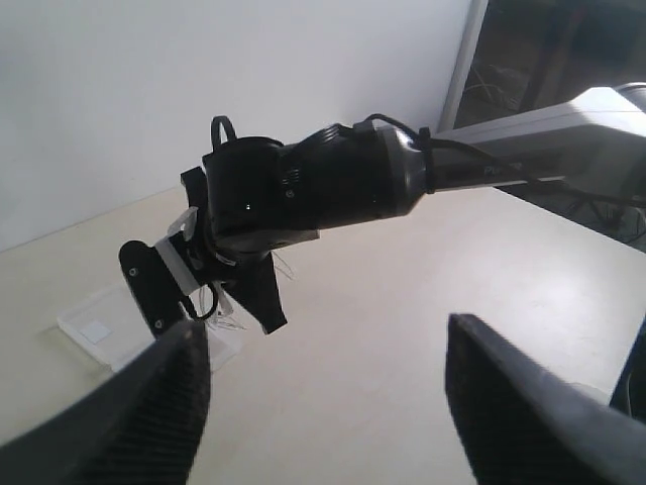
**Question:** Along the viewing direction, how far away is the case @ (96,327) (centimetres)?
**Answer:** 59.0 centimetres

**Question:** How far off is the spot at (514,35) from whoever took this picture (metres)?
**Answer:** 2.790 metres

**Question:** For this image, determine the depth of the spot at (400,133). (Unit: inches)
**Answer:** 12.7 inches

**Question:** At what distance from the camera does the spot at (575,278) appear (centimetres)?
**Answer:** 77.4 centimetres

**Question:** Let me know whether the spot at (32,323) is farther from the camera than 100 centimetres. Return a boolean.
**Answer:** false

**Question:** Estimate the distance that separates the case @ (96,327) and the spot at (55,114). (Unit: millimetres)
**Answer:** 286 millimetres

